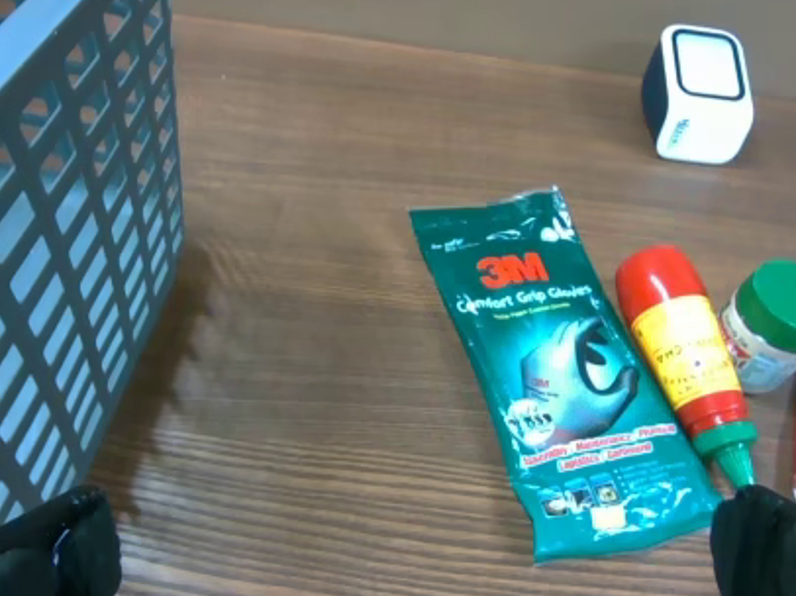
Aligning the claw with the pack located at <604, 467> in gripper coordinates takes 4.4 inches right and 7.9 inches down.
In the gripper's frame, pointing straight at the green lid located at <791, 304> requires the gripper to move down.
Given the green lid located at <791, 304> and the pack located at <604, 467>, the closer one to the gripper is the pack.
